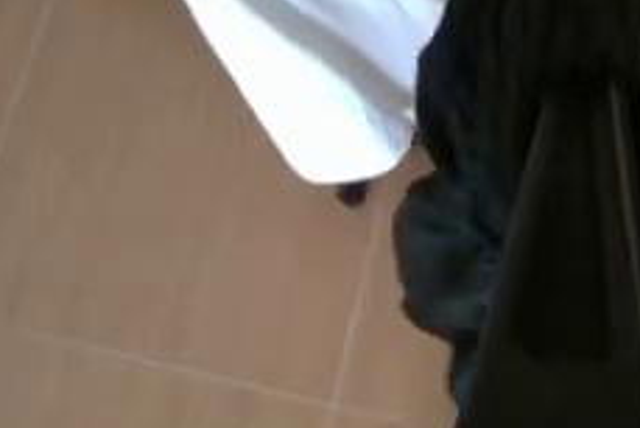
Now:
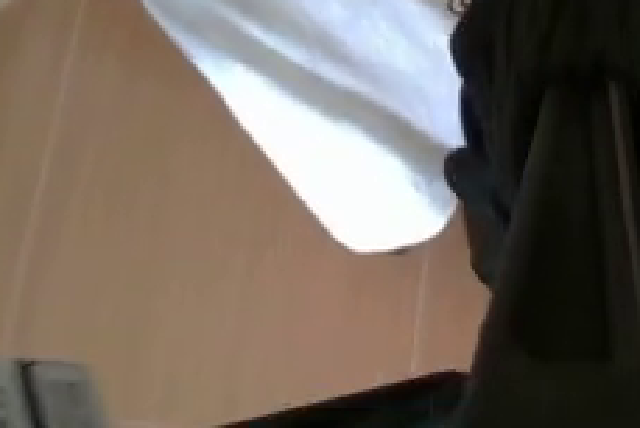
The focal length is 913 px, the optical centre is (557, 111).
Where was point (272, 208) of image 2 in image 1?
[234, 150]
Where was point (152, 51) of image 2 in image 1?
out of view
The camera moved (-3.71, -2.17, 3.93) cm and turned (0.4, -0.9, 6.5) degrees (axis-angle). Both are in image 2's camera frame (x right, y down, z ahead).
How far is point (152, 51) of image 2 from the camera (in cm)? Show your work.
Same point in image 1: out of view, so can't triangulate
Depth by eye ≈ 161.4 cm
